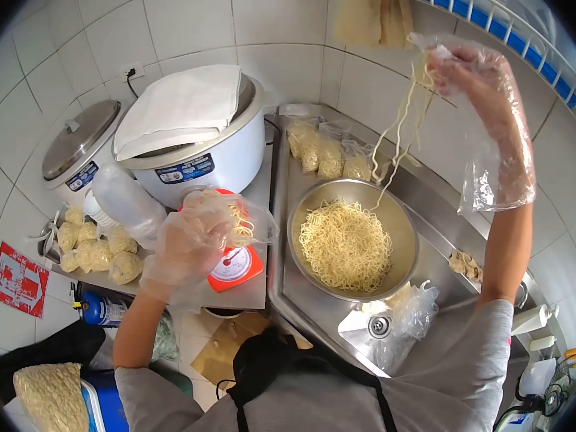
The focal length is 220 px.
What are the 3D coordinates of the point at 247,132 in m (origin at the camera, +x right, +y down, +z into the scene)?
(-0.110, -0.226, 0.562)

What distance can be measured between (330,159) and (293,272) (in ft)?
1.282

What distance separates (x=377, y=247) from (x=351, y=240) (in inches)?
3.30

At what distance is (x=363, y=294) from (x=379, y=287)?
0.176ft

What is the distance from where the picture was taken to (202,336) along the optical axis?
3.914 feet

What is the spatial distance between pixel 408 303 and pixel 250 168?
0.773m

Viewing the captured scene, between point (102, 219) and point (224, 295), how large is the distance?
1.525ft

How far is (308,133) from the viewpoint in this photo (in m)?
0.759

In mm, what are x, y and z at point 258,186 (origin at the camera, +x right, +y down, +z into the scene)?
(-101, -101, 755)

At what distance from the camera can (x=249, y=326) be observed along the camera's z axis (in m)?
1.245

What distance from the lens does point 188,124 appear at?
382 mm

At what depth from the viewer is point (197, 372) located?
1038 mm

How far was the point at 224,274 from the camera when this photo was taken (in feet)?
1.638

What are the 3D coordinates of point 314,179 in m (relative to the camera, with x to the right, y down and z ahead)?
(0.096, -0.133, 0.791)

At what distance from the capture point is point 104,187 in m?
0.291

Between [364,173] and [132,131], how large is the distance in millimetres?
674

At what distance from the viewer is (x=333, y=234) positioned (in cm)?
59.4

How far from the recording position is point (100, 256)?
48.3 cm
